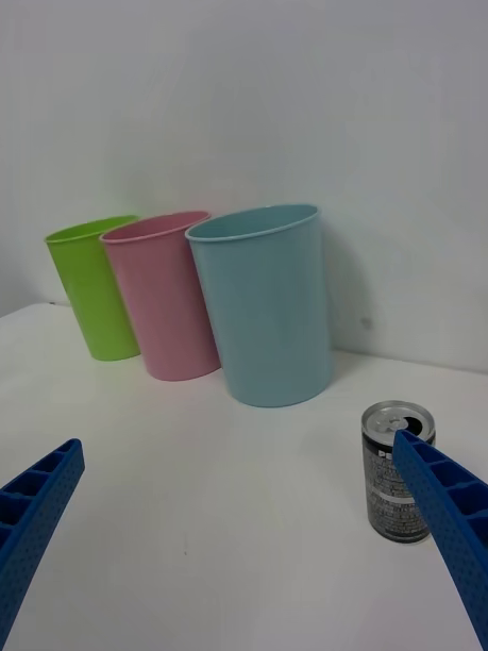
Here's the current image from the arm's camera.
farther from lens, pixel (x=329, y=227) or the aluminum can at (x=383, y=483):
Pixel (x=329, y=227).
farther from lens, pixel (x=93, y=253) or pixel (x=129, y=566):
Pixel (x=93, y=253).
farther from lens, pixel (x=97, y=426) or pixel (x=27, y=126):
Pixel (x=27, y=126).
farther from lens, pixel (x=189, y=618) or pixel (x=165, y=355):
Pixel (x=165, y=355).
